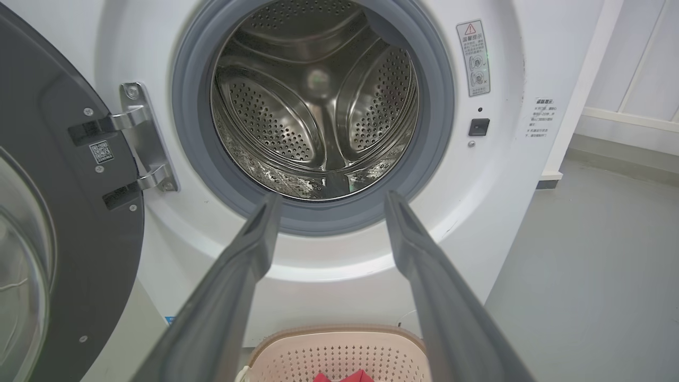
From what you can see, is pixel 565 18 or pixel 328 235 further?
pixel 328 235

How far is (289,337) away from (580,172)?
59.06 inches

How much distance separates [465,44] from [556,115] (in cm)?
14.6

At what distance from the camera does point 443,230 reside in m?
0.40

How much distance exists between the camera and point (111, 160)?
27.0 centimetres

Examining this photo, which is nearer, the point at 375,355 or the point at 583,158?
the point at 375,355

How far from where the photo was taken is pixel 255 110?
0.71 metres

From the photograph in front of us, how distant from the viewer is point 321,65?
2.136 ft

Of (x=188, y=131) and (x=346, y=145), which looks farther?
(x=346, y=145)

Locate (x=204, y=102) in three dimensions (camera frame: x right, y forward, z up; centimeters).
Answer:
(-16.8, 32.7, 10.3)

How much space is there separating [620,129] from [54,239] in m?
2.27

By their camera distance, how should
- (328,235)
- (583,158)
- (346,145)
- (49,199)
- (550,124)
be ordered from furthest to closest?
1. (583,158)
2. (346,145)
3. (328,235)
4. (550,124)
5. (49,199)

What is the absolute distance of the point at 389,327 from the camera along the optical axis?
0.45 metres

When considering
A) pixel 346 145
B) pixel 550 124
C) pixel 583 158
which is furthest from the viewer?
pixel 583 158

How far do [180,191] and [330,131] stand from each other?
45.1 centimetres

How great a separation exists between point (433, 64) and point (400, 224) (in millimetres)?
266

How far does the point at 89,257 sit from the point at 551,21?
544mm

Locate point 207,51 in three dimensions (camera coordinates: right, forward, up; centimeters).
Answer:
(-14.2, 27.9, 14.4)

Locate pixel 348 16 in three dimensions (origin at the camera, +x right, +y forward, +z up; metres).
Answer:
(0.026, 0.590, 0.385)

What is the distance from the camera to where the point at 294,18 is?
590mm

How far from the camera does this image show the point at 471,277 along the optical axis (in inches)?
17.72

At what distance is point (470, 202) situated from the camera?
0.37 meters

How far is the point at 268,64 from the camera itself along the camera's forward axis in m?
0.65
